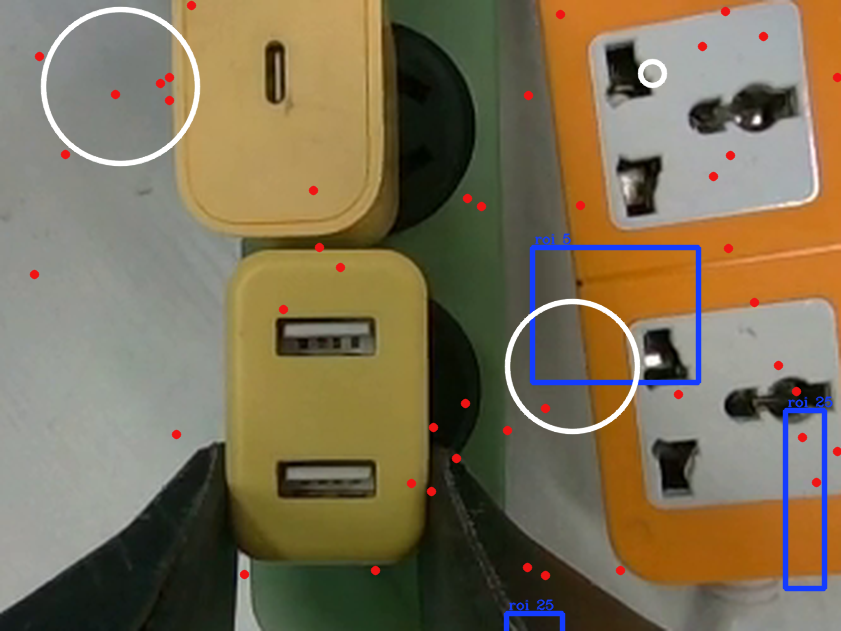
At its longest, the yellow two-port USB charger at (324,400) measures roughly 4 cm.
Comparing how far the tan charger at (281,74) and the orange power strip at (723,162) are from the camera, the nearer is the tan charger.
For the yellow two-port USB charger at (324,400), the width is 3 cm.
